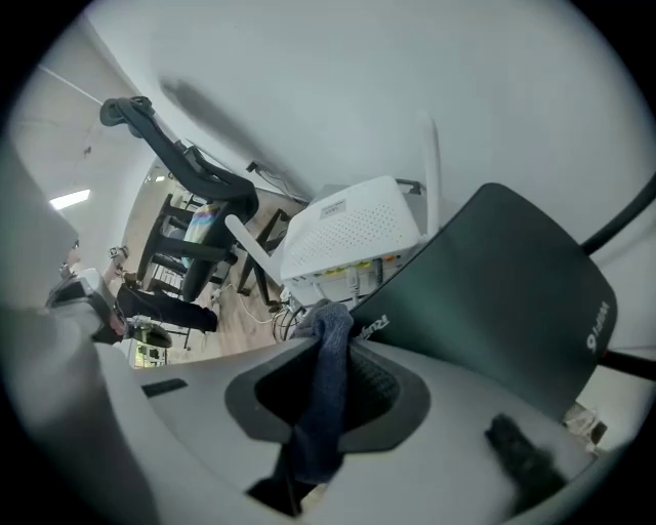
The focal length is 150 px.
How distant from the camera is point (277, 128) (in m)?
0.32

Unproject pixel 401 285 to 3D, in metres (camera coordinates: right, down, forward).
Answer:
(0.056, 0.018, 0.112)

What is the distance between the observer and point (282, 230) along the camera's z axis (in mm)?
1013

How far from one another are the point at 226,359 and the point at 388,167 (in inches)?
12.88

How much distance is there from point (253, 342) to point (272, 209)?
1.09 m

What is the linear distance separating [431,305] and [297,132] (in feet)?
1.35

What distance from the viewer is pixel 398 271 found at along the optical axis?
12.0cm

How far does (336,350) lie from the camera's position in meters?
0.09

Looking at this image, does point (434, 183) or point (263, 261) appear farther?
point (263, 261)

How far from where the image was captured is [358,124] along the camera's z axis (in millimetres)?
193

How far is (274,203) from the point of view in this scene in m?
1.34

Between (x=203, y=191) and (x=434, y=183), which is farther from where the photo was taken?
(x=203, y=191)

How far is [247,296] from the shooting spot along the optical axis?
1063mm

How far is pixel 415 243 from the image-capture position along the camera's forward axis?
0.14m

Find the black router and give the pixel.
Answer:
[503, 277]

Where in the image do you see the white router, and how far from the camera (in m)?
(354, 235), 0.171 m

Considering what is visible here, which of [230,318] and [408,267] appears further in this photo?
[230,318]

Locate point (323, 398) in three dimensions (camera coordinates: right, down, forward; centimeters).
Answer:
(-0.4, 8.6, 7.8)

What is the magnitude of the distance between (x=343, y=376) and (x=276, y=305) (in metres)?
0.73
